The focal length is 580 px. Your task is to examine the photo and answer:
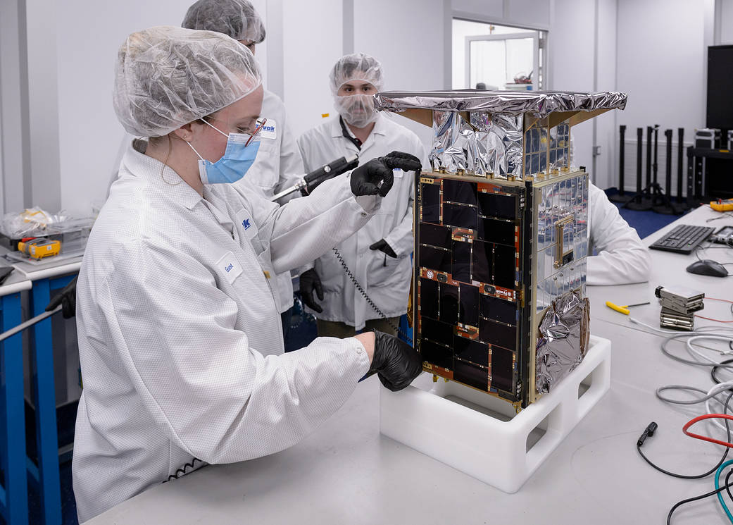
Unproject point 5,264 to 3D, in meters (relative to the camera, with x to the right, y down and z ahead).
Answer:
(-1.31, 0.01, 2.09)

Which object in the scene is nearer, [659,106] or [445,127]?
[445,127]

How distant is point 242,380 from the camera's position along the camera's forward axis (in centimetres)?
91

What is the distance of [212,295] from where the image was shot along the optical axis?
96 cm

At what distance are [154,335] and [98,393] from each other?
241 mm

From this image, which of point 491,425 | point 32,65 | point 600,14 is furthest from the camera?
point 600,14

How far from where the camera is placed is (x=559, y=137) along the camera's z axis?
1060mm

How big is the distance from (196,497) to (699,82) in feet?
24.0

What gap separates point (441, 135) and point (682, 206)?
6.33 m

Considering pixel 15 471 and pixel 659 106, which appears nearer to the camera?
pixel 15 471

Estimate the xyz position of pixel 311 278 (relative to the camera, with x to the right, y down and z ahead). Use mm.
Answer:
(-223, 66, 2352)

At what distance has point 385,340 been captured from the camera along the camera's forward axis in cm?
106

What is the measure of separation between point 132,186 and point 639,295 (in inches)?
63.3

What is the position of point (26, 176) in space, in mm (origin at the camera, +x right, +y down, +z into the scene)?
(-1478, -373, 2512)

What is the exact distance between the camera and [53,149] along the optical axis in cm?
254

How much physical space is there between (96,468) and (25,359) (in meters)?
1.83

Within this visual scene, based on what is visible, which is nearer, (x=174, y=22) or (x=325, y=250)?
(x=325, y=250)

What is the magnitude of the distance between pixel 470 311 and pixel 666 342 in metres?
0.78

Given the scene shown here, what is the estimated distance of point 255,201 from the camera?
1.45 metres

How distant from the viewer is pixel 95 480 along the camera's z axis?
108 cm

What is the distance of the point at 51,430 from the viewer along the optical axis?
201 cm

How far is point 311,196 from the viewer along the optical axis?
1.37 m

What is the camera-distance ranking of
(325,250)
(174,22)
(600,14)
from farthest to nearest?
(600,14), (174,22), (325,250)
